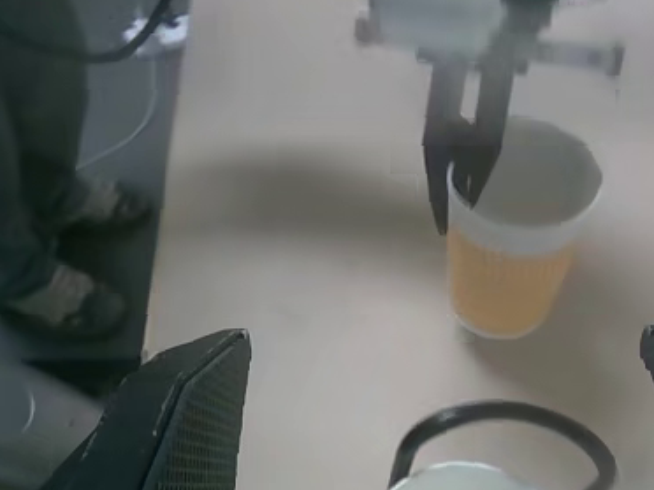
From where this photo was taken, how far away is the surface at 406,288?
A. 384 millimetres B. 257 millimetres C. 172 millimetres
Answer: A
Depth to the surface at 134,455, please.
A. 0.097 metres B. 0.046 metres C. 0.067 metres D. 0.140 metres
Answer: C
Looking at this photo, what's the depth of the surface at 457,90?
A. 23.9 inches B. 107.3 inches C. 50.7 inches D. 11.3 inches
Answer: D
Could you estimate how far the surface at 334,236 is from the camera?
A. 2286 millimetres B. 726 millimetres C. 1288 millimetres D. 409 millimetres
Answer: D
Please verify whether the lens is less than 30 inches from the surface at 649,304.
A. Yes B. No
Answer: A
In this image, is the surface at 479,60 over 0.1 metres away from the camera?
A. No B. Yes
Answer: B
